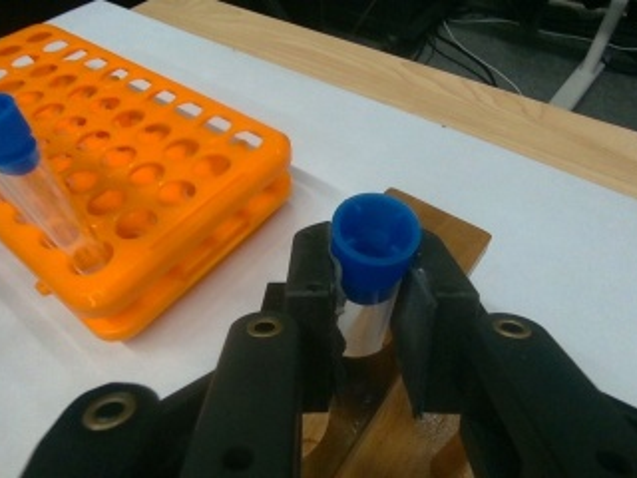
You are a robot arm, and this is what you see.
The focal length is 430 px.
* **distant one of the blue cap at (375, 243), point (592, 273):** point (592, 273)
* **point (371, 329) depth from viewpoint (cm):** 8.9
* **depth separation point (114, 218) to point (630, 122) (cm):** 108.7
